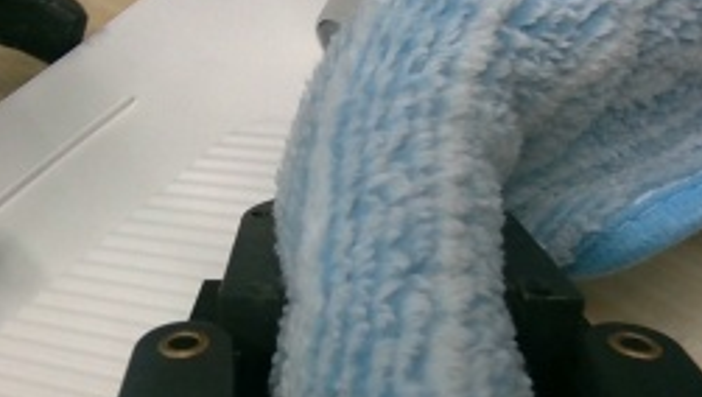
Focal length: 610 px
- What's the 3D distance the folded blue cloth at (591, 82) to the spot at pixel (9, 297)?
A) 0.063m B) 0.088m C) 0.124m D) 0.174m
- C) 0.124m
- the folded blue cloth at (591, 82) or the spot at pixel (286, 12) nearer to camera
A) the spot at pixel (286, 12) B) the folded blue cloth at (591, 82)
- B) the folded blue cloth at (591, 82)
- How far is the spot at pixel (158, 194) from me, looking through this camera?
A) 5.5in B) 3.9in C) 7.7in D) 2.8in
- A) 5.5in
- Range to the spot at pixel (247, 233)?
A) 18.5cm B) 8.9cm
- B) 8.9cm
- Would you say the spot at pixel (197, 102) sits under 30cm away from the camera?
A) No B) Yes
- B) Yes
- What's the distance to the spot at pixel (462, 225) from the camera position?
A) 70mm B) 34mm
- A) 70mm
